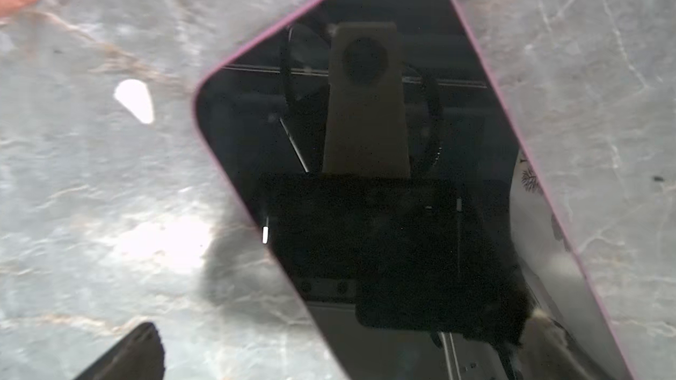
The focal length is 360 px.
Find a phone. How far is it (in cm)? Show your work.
Location: (354, 125)
Edge pixels: (303, 299), (531, 168)
Size in the image = sqrt((531 - 303)^2 + (299 - 168)^2) = 263 px
Physical size: about 7.4 cm
Depth = focal length * physical size / size in the image = 360 * 7.4 / 263 = 10.1 cm
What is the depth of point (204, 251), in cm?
10.9
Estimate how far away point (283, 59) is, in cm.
9.9
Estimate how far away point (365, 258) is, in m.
0.106
